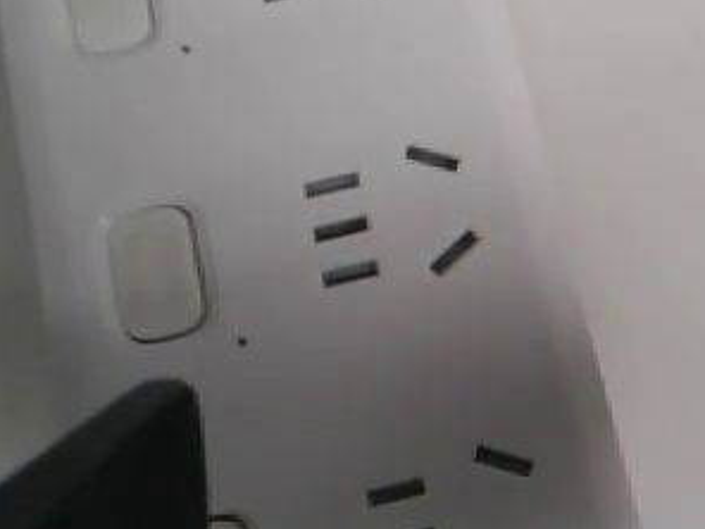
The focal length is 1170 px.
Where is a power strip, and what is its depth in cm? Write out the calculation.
Position in the image: (277, 117)
Opposite edges: (46, 292), (547, 210)
Apparent span = √((547 - 46)² + (292 - 210)²) = 508 px
True span ≈ 7.0 cm
Distance = focal length · true span / apparent span = 1170 · 7.0 / 508 = 16.1 cm
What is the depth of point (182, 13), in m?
0.168
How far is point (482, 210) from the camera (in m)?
0.162
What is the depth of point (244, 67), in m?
0.166
